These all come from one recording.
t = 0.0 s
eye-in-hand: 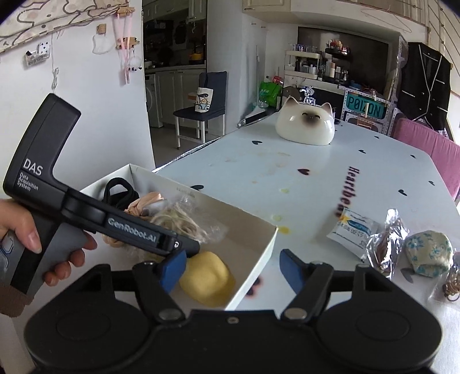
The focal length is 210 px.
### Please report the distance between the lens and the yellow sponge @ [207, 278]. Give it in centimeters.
Depth: 17 cm.

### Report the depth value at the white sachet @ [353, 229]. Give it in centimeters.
The depth is 28 cm.

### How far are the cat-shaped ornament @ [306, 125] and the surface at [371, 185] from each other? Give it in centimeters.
Straight line: 24 cm.

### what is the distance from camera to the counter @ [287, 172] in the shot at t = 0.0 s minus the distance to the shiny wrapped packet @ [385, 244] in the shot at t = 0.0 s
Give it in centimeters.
I'd say 20 cm.

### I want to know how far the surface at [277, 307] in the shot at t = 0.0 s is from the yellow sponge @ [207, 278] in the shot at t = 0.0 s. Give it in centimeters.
Roughly 9 cm in a straight line.

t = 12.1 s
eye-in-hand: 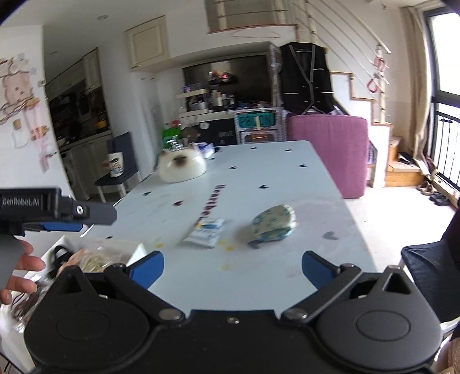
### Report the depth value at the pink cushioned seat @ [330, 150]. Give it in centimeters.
Around 169 cm.

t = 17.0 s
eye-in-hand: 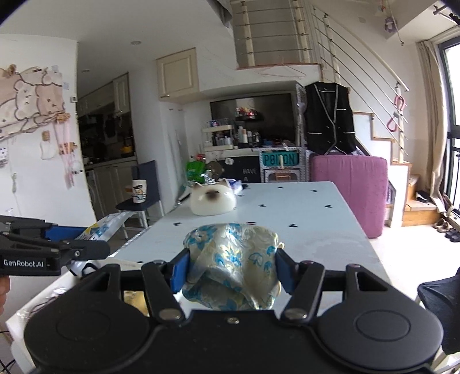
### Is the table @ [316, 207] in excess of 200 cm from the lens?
no

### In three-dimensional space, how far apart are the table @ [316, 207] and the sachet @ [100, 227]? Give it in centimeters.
roughly 71 cm

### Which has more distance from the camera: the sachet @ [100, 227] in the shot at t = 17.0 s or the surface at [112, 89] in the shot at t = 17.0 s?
It would be the surface at [112, 89] in the shot at t = 17.0 s.

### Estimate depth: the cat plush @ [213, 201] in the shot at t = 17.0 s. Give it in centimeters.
77 cm.

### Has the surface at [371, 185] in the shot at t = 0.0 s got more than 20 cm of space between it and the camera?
yes

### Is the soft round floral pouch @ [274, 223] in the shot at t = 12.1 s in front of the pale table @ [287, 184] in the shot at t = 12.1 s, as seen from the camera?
yes

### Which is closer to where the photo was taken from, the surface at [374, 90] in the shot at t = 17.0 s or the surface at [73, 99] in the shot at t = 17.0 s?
The closer one is the surface at [73, 99] in the shot at t = 17.0 s.

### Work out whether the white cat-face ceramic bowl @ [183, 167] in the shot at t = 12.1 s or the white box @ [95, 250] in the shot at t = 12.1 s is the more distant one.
the white cat-face ceramic bowl

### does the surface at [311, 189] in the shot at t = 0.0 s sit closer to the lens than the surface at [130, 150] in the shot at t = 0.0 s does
yes

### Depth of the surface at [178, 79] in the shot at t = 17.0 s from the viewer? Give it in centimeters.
Approximately 191 cm.

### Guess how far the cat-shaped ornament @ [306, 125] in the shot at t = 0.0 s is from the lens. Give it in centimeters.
Its depth is about 53 cm.

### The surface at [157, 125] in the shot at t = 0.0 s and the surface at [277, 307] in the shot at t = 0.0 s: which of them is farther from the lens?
The surface at [157, 125] in the shot at t = 0.0 s, I'd say.

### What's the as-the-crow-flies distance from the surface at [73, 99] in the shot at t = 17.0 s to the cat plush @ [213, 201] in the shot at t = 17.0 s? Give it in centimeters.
~132 cm

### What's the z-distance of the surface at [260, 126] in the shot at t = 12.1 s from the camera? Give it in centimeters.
The surface at [260, 126] in the shot at t = 12.1 s sits about 189 cm away.

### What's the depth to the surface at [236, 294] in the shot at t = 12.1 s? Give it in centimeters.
I'd say 31 cm.

